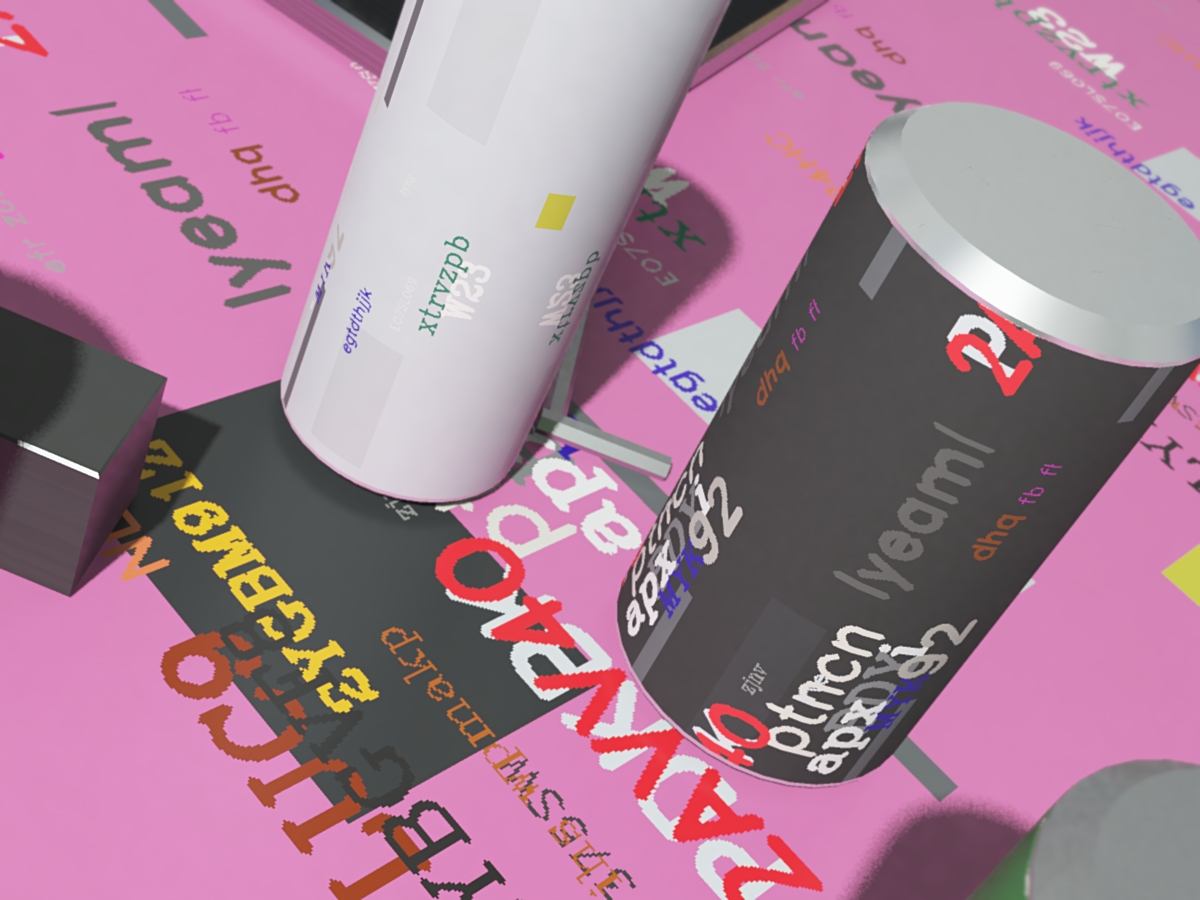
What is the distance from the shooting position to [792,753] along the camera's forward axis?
1.072 ft

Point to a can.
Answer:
[908, 439]

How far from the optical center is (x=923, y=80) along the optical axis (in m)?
0.600

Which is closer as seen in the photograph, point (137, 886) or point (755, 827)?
point (137, 886)

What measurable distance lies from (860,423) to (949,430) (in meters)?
0.015

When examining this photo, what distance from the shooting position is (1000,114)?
30.1 cm

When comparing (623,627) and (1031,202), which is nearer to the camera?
(1031,202)

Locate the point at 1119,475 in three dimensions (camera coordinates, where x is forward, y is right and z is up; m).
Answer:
(0.463, 0.140, -0.007)

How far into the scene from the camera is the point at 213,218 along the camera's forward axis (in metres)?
0.401

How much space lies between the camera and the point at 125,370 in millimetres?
308

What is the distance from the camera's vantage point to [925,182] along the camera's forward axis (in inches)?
10.73

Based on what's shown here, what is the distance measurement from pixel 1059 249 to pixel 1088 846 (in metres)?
0.133

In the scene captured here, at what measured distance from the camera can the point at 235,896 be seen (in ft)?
0.911

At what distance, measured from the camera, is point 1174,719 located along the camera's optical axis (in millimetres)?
397

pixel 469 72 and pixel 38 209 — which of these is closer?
pixel 469 72

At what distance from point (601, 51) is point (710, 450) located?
0.253ft

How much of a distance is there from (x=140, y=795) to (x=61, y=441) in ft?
0.199

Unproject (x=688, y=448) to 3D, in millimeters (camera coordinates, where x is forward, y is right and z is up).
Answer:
(404, 21, 0)
